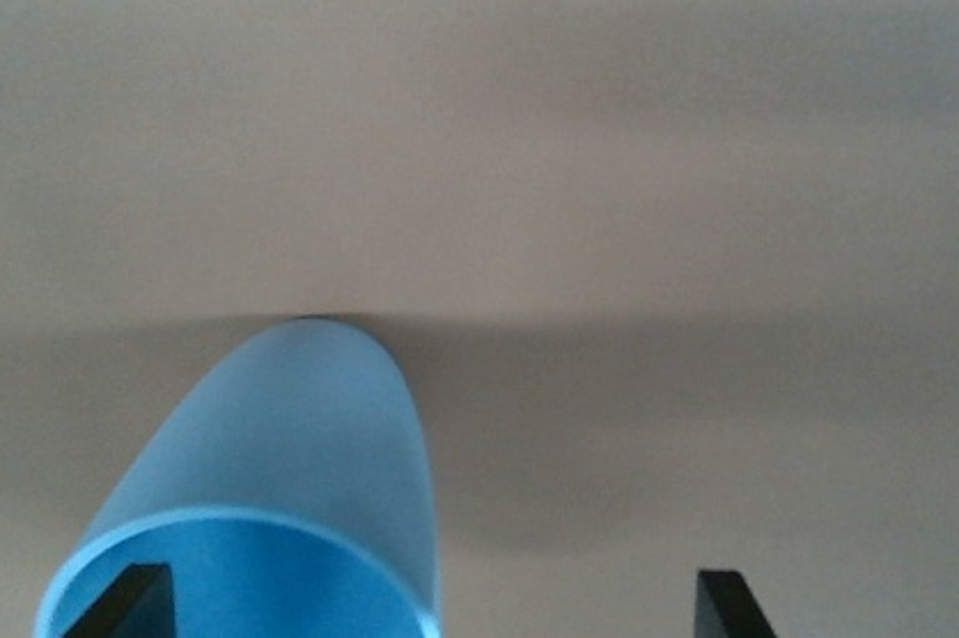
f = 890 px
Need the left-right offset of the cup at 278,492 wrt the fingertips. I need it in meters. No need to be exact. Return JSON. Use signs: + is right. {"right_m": -0.03}
